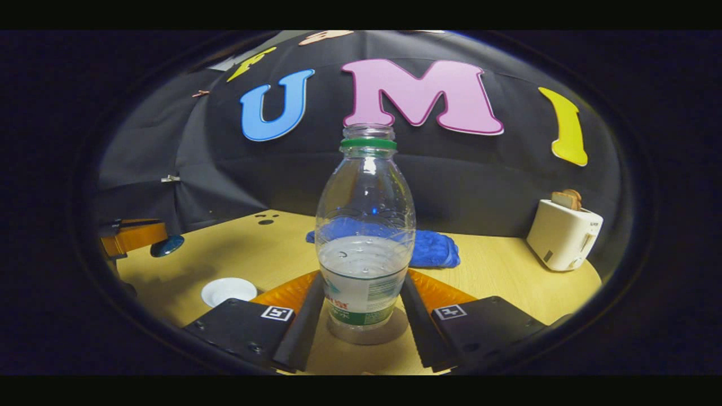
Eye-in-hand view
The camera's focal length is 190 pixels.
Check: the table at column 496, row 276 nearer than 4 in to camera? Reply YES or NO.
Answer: NO.
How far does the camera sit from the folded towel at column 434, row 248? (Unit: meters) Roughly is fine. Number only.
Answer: 0.33
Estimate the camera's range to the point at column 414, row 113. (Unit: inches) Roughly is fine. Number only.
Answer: 16
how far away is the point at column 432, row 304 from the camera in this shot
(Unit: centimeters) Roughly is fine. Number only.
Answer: 8
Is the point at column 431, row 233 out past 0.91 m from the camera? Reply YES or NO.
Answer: NO.
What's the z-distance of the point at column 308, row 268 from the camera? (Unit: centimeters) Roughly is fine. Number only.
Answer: 31
